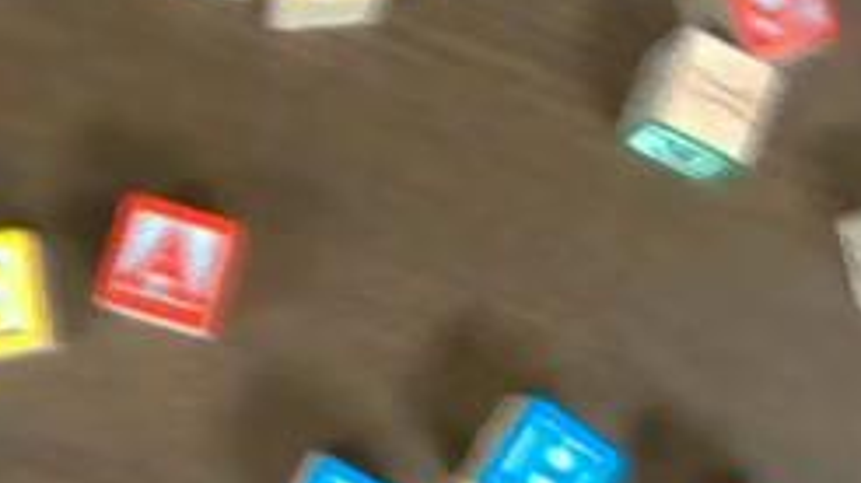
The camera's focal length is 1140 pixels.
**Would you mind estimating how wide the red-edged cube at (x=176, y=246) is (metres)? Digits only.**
0.034

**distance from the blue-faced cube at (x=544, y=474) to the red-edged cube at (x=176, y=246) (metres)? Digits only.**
0.114

